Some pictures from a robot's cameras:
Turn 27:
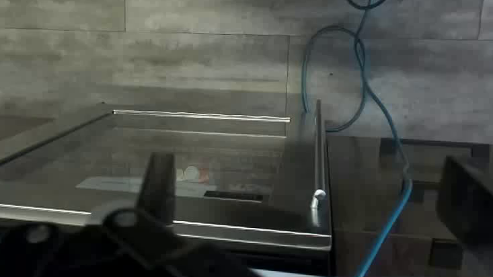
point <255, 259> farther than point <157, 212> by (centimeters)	44.4
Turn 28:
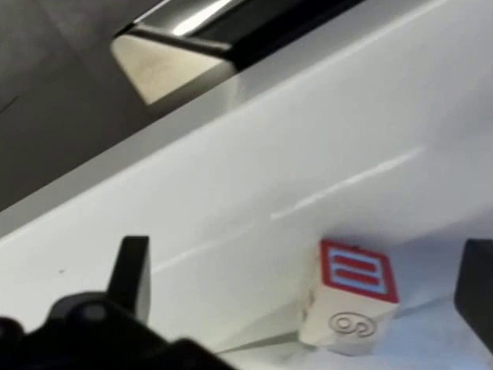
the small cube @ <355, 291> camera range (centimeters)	21.3
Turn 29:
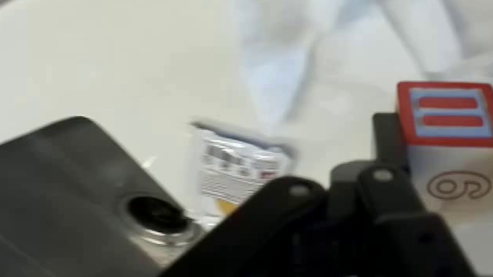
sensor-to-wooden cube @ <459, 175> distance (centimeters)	14.7
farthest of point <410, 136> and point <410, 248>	point <410, 136>
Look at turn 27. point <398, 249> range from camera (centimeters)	64.7
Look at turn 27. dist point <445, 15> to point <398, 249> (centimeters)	78.6
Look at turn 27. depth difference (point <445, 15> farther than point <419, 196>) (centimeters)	39.4
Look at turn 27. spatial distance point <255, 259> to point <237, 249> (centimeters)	2.4
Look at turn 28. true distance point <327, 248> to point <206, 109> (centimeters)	7.3
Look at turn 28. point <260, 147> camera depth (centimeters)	21.8
